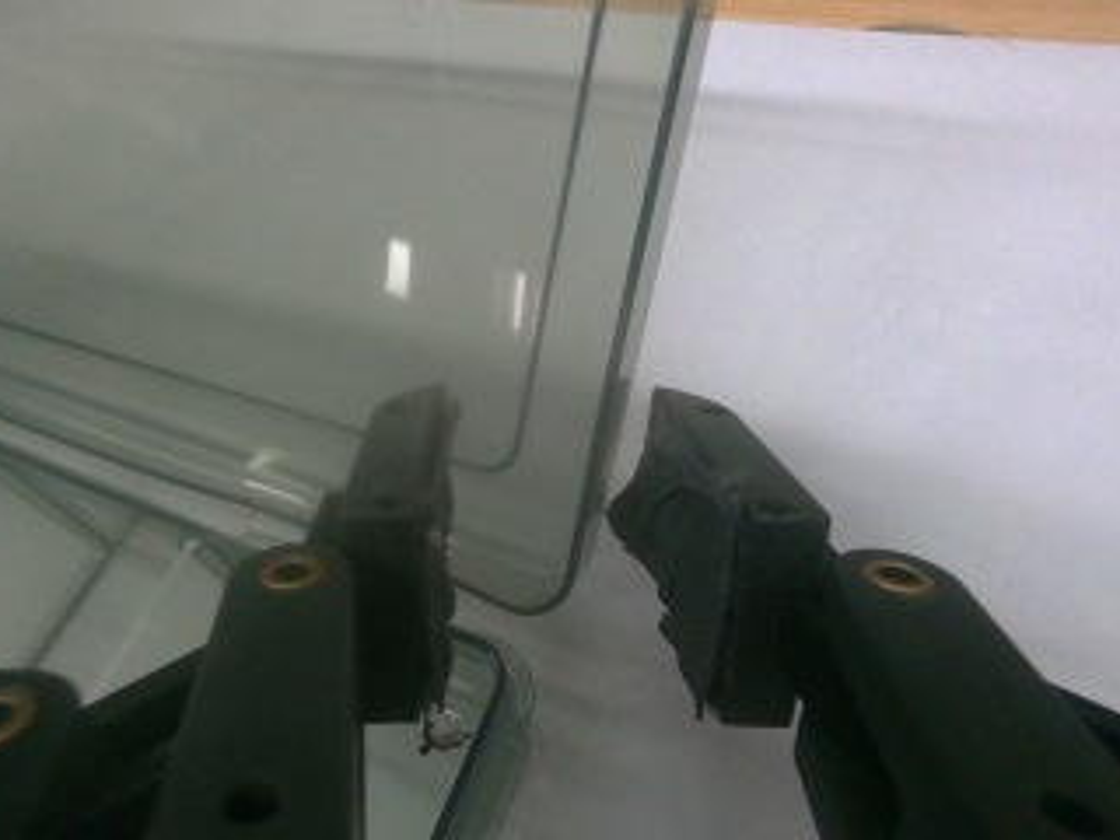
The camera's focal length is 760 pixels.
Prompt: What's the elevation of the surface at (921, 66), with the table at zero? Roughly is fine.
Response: roughly 0 cm

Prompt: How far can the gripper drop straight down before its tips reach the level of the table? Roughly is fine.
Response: roughly 3 cm

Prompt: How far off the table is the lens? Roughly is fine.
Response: roughly 13 cm

